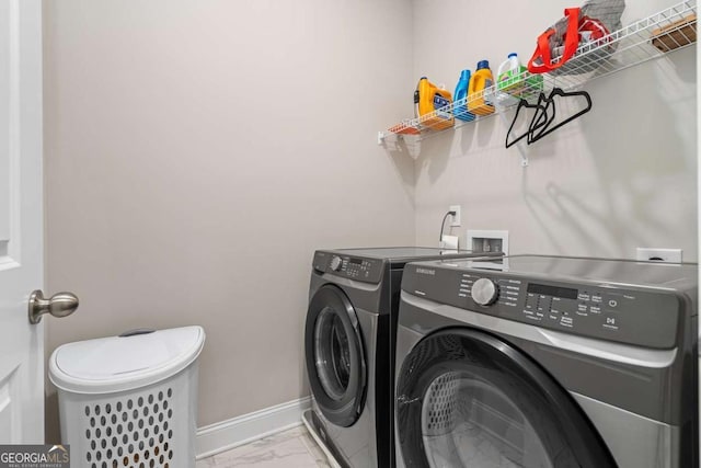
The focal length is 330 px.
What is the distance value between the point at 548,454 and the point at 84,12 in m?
2.02

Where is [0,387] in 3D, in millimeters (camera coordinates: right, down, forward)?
(-557, 244, 521)

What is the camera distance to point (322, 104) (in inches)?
72.1

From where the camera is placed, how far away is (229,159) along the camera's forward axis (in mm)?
1575

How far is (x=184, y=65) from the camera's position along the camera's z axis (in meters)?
1.48

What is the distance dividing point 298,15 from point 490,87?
1.08m

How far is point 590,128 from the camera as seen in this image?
1267mm

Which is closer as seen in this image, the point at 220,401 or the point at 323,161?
the point at 220,401

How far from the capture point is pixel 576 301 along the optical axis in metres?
0.61

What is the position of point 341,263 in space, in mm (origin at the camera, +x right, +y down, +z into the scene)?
(-40, 126, 1396)

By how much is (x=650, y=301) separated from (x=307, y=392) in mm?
1629

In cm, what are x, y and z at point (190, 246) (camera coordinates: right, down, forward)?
(-73, 5, 148)

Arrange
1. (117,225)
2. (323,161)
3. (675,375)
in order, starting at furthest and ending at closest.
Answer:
1. (323,161)
2. (117,225)
3. (675,375)

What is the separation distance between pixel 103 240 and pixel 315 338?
97 cm

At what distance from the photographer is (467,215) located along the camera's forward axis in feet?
5.85

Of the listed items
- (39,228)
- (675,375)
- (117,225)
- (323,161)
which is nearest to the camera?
(675,375)

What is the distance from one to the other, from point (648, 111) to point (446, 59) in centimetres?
108

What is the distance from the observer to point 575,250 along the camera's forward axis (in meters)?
1.32

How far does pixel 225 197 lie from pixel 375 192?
88 cm

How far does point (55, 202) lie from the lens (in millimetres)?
1232

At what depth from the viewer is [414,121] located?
5.87 ft

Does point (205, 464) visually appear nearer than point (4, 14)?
No

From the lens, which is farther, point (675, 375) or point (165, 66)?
point (165, 66)
